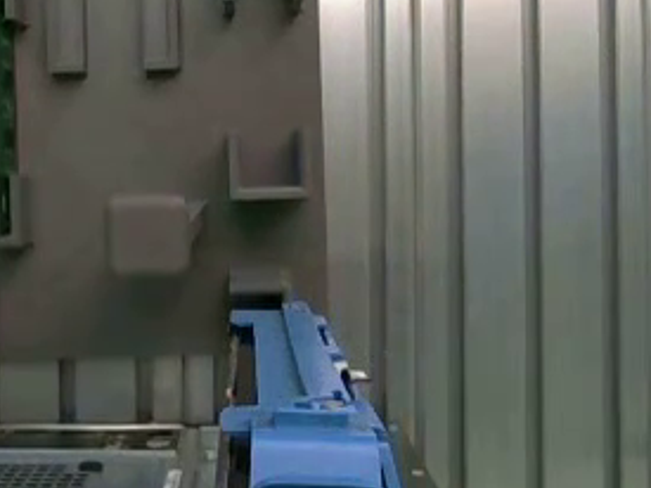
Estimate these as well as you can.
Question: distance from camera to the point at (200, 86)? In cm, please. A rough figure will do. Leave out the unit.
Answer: 46

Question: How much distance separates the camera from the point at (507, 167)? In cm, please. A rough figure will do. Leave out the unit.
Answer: 49

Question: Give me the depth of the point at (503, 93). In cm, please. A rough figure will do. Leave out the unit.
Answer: 48

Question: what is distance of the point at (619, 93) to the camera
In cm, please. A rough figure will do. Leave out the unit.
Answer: 49

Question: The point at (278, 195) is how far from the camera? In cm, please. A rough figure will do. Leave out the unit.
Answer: 43

